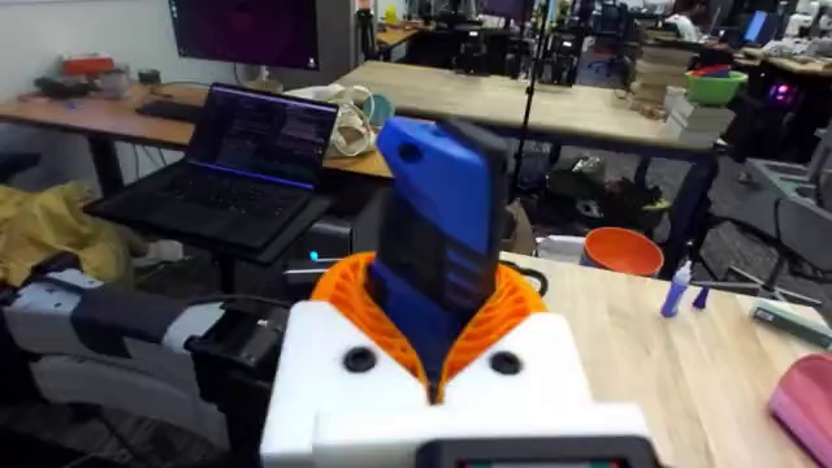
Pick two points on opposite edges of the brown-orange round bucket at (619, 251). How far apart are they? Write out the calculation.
True size ≈ 14.9 cm
Opposite edges: (586, 242), (663, 259)
Apparent size = √((663 - 586)² + (259 - 242)²) = 79 px
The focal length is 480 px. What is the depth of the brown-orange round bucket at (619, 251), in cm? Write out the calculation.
Depth = focal length × true size / apparent size = 480 × 14.9 / 79 = 90.5 cm
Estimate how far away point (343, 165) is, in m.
1.343
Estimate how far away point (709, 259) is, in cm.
245.7
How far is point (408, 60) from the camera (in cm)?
384.6
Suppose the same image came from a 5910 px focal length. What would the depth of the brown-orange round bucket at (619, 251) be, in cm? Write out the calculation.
Depth = focal length × true size / apparent size = 5910 × 14.9 / 79 = 1114.7 cm
